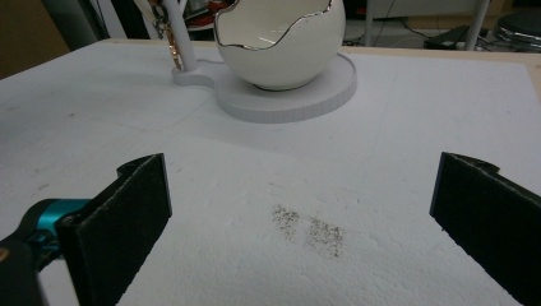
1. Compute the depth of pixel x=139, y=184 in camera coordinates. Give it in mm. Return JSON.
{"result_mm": 76}
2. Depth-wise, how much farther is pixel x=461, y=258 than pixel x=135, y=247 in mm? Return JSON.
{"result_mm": 78}
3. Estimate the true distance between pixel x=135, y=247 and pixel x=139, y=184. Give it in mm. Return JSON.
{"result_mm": 17}
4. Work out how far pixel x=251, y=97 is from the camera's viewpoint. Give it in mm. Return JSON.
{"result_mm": 298}
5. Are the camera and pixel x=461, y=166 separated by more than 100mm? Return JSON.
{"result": false}
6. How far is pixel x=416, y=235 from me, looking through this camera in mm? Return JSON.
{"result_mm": 165}
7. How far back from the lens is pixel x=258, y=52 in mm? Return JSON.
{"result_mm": 249}
